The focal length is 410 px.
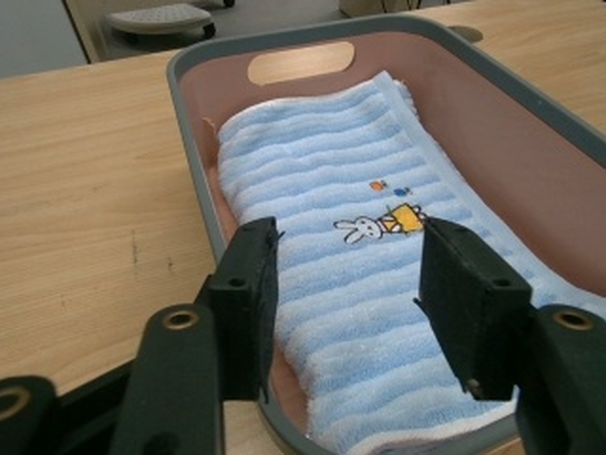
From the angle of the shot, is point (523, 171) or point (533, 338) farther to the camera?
point (523, 171)

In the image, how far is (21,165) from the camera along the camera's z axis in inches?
12.59

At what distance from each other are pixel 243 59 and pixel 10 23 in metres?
1.176

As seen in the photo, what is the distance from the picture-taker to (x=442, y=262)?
8.9 centimetres

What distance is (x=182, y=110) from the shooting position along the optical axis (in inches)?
8.35

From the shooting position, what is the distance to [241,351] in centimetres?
7.4

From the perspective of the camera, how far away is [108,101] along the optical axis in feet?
1.250

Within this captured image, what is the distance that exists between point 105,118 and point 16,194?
0.103m

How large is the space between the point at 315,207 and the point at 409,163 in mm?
79

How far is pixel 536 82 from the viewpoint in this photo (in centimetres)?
40.6

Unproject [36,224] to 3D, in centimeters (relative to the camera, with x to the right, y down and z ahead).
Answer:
(-18.1, -0.2, 27.8)

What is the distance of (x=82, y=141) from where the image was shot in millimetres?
341

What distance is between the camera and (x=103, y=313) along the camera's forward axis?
23.2 centimetres

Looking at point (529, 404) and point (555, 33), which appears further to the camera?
point (555, 33)

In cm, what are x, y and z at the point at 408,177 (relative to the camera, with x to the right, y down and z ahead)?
(7.1, -3.4, 27.7)

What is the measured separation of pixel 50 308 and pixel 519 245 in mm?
274

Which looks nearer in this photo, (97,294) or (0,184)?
(97,294)
